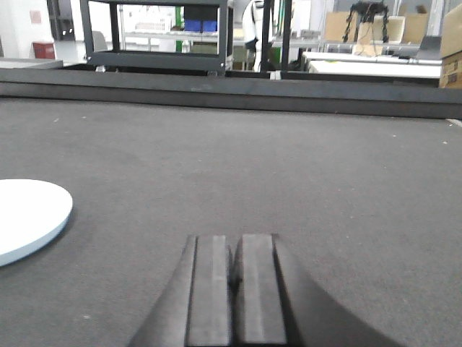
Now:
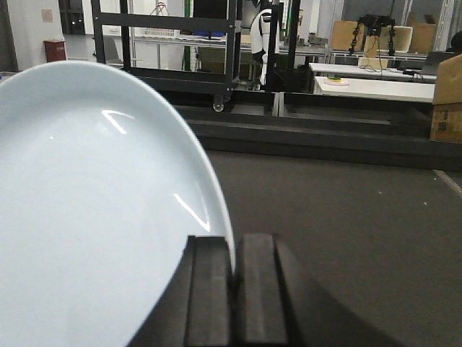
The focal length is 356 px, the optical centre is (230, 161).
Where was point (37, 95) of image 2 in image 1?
out of view
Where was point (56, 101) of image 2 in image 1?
out of view
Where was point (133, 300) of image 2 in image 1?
out of view
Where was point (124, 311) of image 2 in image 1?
out of view
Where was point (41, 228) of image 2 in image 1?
out of view
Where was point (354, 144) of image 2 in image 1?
[362, 94]
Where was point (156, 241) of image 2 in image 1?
out of view
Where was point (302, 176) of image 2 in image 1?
[308, 125]
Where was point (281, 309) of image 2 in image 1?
on the gripper
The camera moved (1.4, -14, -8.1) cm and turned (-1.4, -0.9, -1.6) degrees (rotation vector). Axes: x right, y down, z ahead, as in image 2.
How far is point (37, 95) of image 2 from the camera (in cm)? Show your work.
Match in image 1: out of view, so can't triangulate
Depth by eye ≈ 16.8 cm
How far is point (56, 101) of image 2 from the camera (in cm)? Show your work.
Match in image 1: out of view, so can't triangulate
Depth by eye ≈ 17.0 cm
